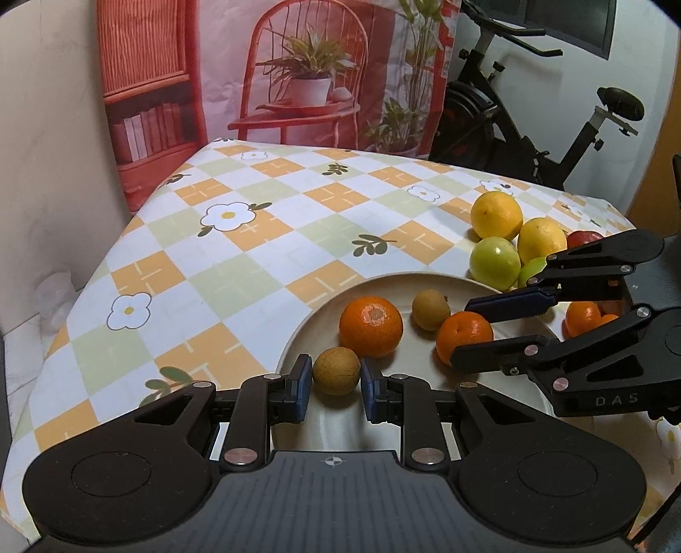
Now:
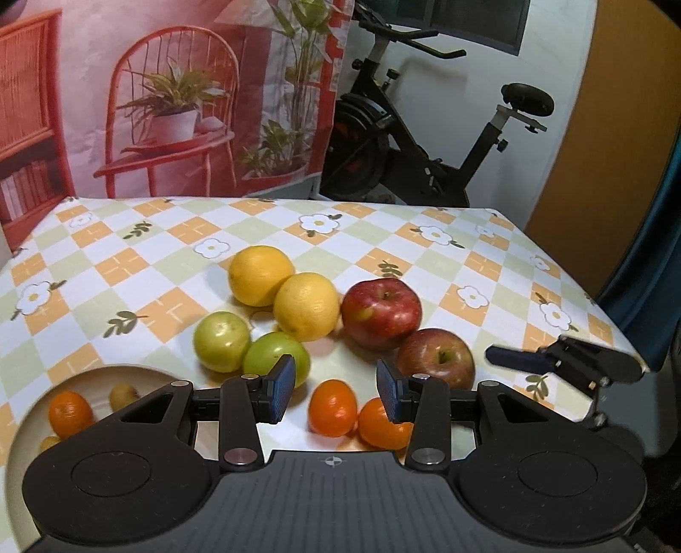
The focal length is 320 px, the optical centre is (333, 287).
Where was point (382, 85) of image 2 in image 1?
[489, 76]
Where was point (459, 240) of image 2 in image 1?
[596, 221]
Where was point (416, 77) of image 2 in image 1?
[516, 71]
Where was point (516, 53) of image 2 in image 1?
[606, 57]
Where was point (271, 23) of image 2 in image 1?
[395, 6]
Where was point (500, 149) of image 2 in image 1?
[597, 148]
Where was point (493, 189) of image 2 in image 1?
[586, 185]
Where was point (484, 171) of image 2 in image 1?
[577, 167]
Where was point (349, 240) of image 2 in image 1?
[526, 206]
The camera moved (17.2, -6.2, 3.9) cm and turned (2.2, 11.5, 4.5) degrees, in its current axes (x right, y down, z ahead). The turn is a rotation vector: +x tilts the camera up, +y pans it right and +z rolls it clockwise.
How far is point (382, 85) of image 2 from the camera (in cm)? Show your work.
Match in image 1: (489, 76)
Lens distortion: too large to triangulate
Estimated depth ≈ 113.3 cm
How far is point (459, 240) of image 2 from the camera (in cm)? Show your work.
Match in image 1: (596, 221)
Lens distortion: too large to triangulate
Estimated depth ≈ 47.5 cm
